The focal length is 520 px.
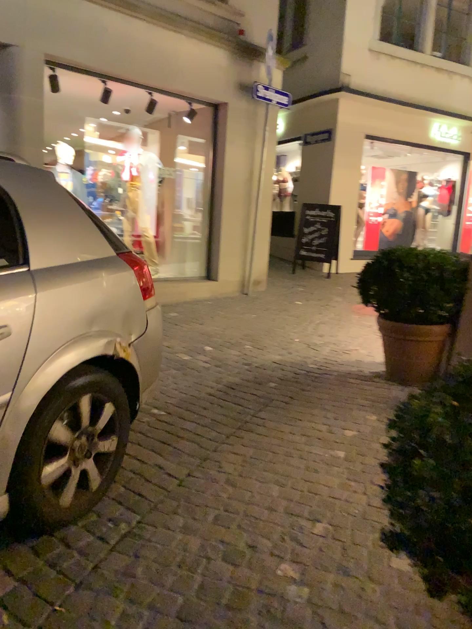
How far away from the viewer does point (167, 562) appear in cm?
186

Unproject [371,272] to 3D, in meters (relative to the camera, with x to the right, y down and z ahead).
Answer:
(0.99, -0.25, 3.77)

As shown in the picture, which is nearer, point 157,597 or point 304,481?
point 157,597

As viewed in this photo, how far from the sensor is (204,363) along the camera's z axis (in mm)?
4203

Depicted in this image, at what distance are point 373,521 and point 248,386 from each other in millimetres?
1709

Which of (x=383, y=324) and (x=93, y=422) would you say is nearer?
(x=93, y=422)

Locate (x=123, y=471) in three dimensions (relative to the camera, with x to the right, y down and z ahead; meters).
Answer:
(-0.53, 0.77, 2.45)

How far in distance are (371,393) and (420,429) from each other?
2.76m

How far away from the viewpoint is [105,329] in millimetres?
2094

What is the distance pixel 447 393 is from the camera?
1.08 m

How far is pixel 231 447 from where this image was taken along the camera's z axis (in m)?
2.79

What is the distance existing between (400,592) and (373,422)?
1440 mm

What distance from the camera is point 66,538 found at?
6.38 ft

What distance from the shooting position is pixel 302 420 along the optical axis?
10.4ft

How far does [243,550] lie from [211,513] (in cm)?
26

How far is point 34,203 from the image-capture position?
1.87 meters

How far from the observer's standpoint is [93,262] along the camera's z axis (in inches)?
81.7

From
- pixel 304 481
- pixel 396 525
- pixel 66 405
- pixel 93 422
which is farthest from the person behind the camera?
pixel 304 481

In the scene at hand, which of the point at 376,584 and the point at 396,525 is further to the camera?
the point at 376,584

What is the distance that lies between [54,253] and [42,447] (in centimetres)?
69

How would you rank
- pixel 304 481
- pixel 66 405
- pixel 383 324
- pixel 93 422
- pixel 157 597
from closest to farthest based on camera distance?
pixel 157 597 < pixel 66 405 < pixel 93 422 < pixel 304 481 < pixel 383 324

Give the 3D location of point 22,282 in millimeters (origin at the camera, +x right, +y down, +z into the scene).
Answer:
(-715, -84, 1751)

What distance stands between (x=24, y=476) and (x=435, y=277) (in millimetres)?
2899
